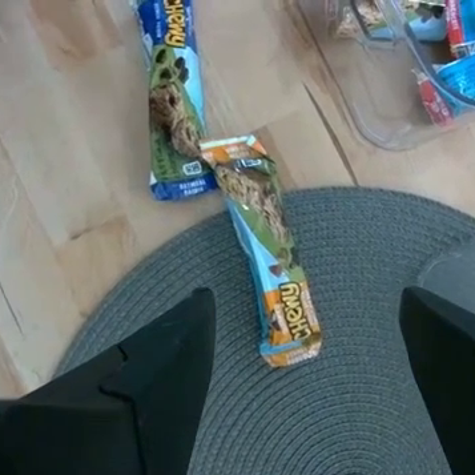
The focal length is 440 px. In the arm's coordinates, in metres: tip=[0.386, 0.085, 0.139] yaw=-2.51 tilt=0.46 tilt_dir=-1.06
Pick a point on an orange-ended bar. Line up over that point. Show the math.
Orange-ended bar: at (274, 278)
Spot straight below the gripper: (283, 294)
Gap right in the image: about -0.005 m
Gap up in the image: about 0.009 m
Image right, in the arm's axes = (cos(yaw), sin(yaw)) = (cos(-2.51), sin(-2.51)) = (-0.807, -0.590)
Image up, in the arm's axes = (-sin(yaw), cos(yaw)) = (0.590, -0.807)
Move = gap right * image right + gap up * image up = -0.005 * (-0.807, -0.590) + 0.009 * (0.590, -0.807) = (0.009, -0.004) m
Goal = tip + move = (0.386, 0.085) + (0.009, -0.004) = (0.395, 0.081) m
Distance to move = sqrt(0.009^2 + (-0.004)^2) = 0.010 m
Lined up already (within 0.02 m)? 0.010 < 0.02, so yes
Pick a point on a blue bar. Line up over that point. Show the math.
Blue bar: at (172, 99)
Spot straight below the gripper: (283, 294)
Gap right in the image: about -0.063 m
Gap up in the image: about 0.108 m
Image right, in the arm's axes = (cos(yaw), sin(yaw)) = (cos(-2.51), sin(-2.51)) = (-0.807, -0.590)
Image up, in the arm's axes = (-sin(yaw), cos(yaw)) = (0.590, -0.807)
Move = gap right * image right + gap up * image up = -0.063 * (-0.807, -0.590) + 0.108 * (0.590, -0.807) = (0.115, -0.050) m
Goal = tip + move = (0.386, 0.085) + (0.115, -0.050) = (0.501, 0.035) m
Distance to move = sqrt(0.115^2 + (-0.050)^2) = 0.125 m
Lined up already (within 0.02 m)? 0.125 >= 0.02, so no
